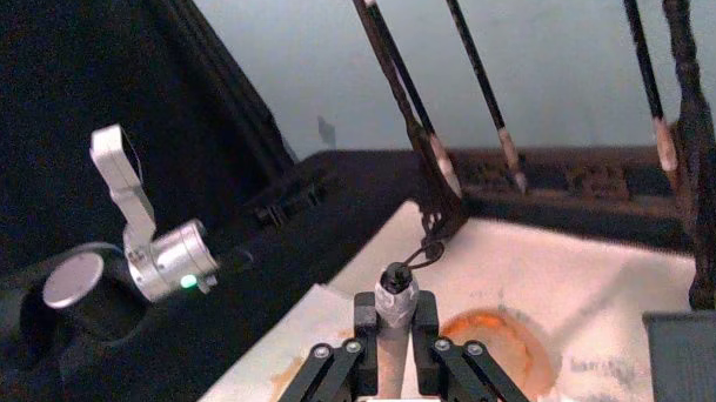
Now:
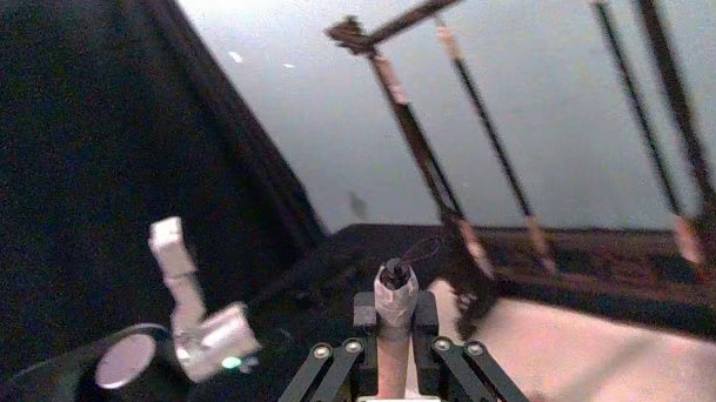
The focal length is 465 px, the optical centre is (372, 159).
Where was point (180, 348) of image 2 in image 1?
[132, 266]
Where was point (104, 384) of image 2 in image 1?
[51, 303]
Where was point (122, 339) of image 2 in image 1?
[70, 258]
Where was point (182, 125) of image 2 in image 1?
[136, 41]
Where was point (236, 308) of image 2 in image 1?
[192, 227]
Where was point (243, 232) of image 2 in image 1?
[207, 157]
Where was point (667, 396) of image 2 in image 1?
[628, 307]
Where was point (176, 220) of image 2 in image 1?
[119, 129]
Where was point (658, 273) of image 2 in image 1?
[632, 185]
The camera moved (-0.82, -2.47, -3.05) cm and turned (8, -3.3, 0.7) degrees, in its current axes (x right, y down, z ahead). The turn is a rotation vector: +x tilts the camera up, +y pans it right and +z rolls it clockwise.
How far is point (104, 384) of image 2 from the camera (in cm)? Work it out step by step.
In image 1: (51, 303)
Lens distortion: small
With the camera's turn undone = (51, 303) rotated by (-8, 3.3, -0.7) degrees = (75, 375)
Shift in x = 75 − 104 = -29 px
Pixels from centre = 75 − 372 = -297 px
Depth = (focal length × move right − pixels from centre × move ahead) ÷ shift = (465 × (-0.82) − (-297) × (-3.05)) ÷ (-29) = (-381.3 − 905.85) ÷ (-29) = -1287.15 ÷ (-29) = 44.4 cm
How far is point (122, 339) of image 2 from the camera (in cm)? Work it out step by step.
In image 1: (70, 258)
Lens distortion: small
With the camera's turn undone = (70, 258) rotated by (-8, 3.3, -0.7) degrees = (97, 327)
Shift in x = 97 − 122 = -25 px
Pixels from centre = 97 − 372 = -275 px
Depth = (focal length × move right − pixels from centre × move ahead) ÷ shift = (465 × (-0.82) − (-275) × (-3.05)) ÷ (-25) = (-381.3 − 838.75) ÷ (-25) = -1220.05 ÷ (-25) = 48.8 cm
